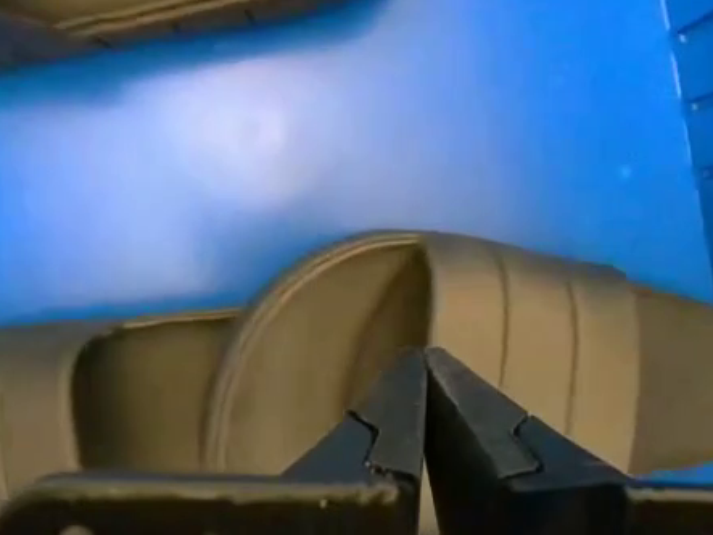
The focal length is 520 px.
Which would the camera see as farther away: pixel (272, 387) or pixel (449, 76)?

pixel (449, 76)

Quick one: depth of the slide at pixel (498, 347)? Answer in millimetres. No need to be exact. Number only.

155

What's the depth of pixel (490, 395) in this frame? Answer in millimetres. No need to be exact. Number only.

78

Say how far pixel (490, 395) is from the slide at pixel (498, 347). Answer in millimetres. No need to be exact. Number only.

81

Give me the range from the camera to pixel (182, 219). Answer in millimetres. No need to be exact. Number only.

214

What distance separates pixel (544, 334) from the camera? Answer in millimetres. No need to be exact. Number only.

160

